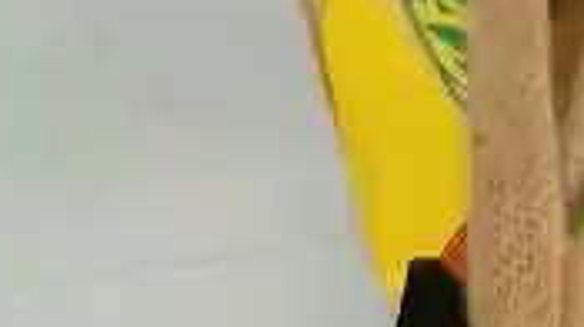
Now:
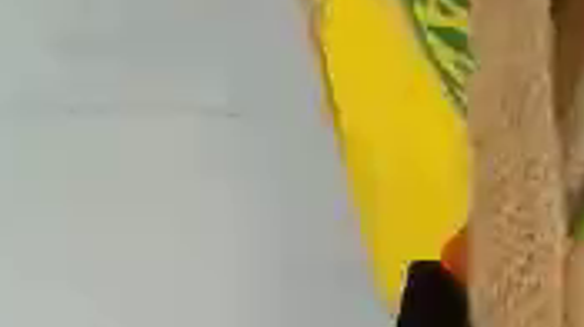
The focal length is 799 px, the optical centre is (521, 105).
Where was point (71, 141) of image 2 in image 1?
out of view
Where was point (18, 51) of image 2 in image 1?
out of view
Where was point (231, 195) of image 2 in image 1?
out of view
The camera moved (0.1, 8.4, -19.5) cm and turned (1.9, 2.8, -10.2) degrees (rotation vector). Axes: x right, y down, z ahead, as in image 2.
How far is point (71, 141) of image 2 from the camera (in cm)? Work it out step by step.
Same point in image 1: out of view, so can't triangulate
Depth ≈ 77.4 cm
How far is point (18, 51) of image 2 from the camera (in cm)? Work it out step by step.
Same point in image 1: out of view, so can't triangulate
Depth ≈ 75.1 cm
